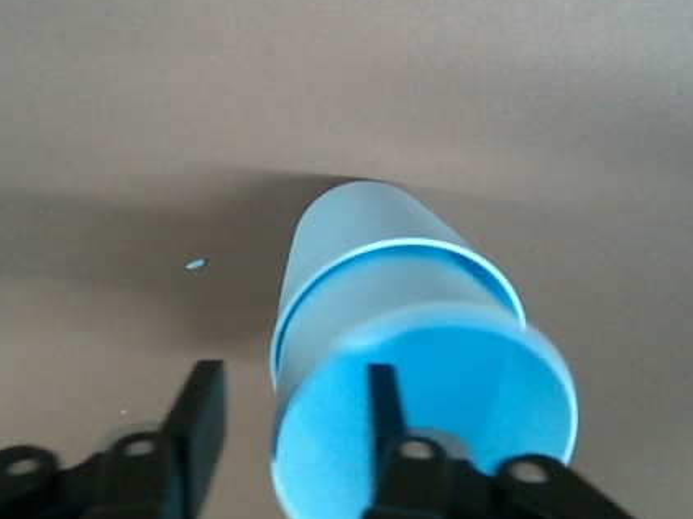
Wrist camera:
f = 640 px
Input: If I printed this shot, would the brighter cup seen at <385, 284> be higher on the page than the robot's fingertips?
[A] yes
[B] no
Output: [A]
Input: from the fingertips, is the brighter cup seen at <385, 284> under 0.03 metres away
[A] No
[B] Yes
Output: [A]
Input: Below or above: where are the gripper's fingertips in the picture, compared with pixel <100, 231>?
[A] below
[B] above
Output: [A]
